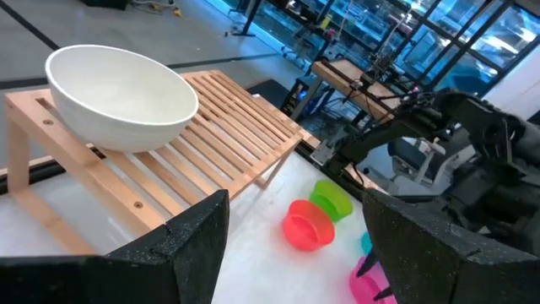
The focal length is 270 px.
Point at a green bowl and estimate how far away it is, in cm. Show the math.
Pixel: (329, 197)
Opposite edges: (315, 185), (348, 215)
Apparent span = sqrt((348 - 315)^2 + (215 - 185)^2) = 45 px
Real span ≈ 11.6 cm
Distance = focal length * real span / apparent span = 270 * 11.6 / 45 = 69.6 cm
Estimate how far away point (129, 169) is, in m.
0.307
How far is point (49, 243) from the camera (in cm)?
36.5
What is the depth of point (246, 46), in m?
4.443
